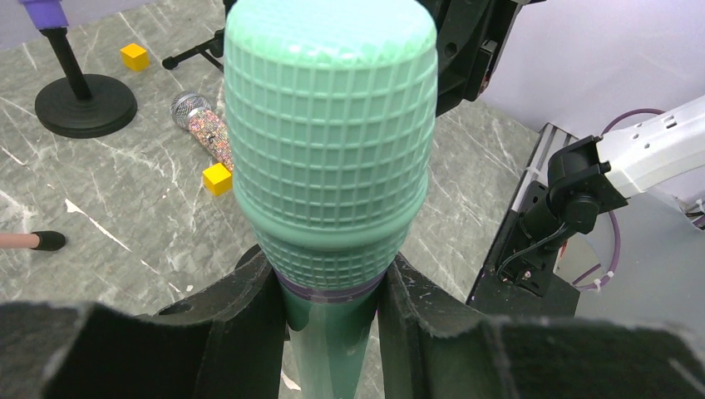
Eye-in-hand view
The depth offset of the spot at pixel <495, 146> relative to the spot at pixel <559, 213> is 19 centimeters.
The depth of the spot at pixel <91, 71> is 51 centimeters.
The spot at pixel <684, 144> lies at roughly 34 centimeters from the camera.
The depth of the spot at pixel <72, 75> is 42 centimeters.
